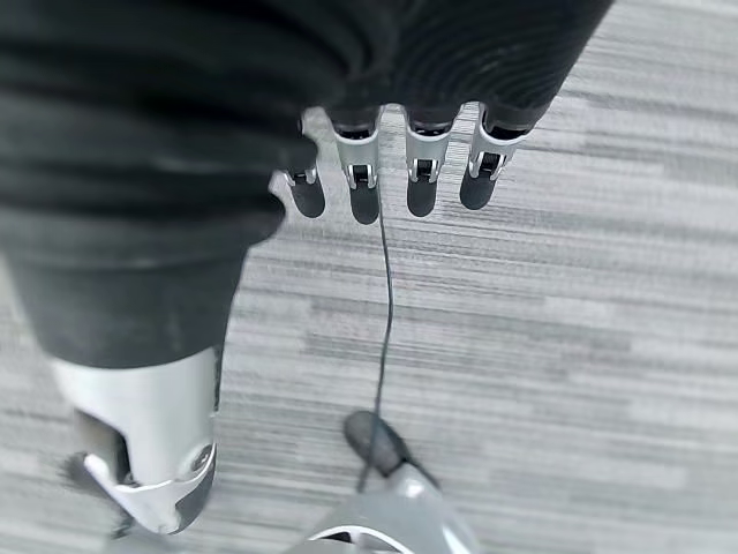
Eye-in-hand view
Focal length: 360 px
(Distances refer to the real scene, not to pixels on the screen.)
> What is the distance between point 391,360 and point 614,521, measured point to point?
39.2 cm
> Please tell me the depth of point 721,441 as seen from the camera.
51.8 cm
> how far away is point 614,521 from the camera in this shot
52.4 cm
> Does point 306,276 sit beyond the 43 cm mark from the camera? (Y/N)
Y
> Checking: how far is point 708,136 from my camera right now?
53.2 cm
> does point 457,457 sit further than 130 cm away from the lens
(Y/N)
N
